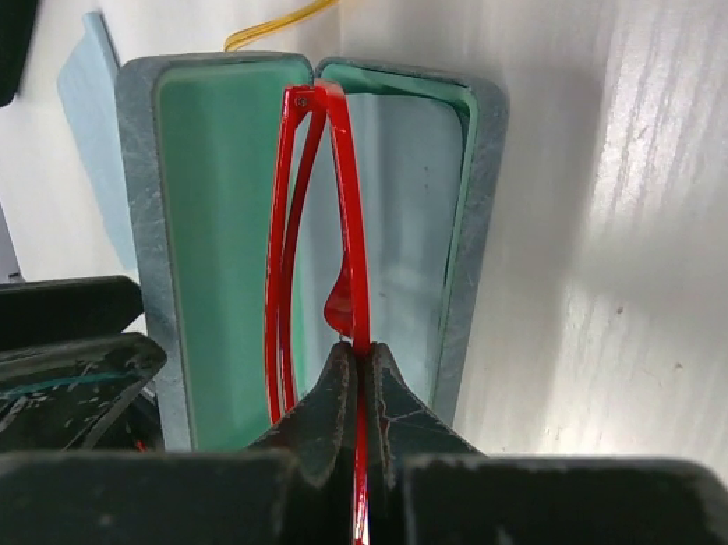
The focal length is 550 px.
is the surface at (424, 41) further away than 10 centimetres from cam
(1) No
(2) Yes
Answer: (2) Yes
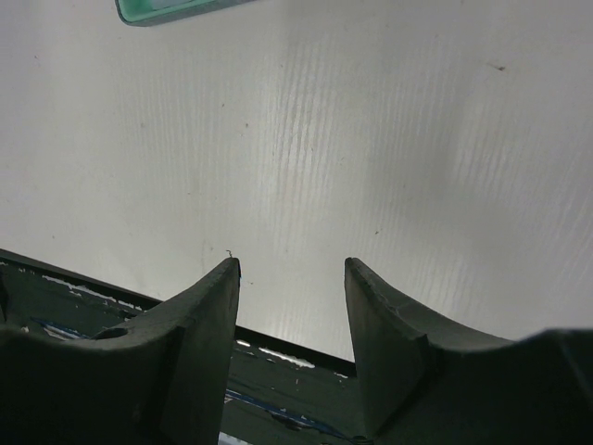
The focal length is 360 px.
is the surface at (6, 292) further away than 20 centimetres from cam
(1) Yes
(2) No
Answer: (1) Yes
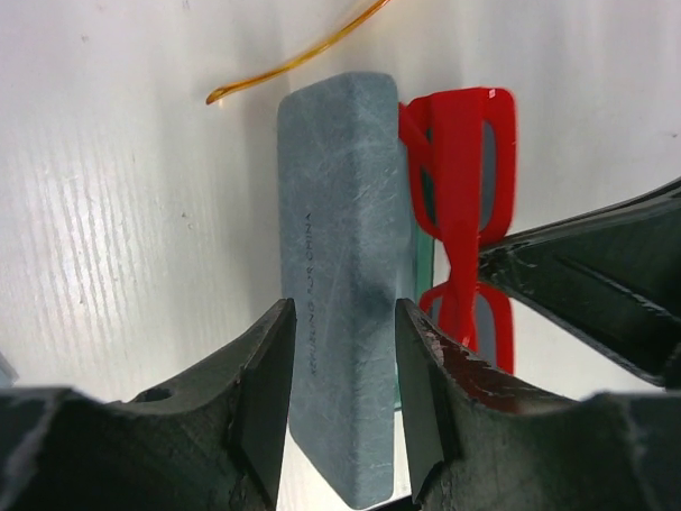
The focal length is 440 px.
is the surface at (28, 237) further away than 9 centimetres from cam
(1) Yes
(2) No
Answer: (1) Yes
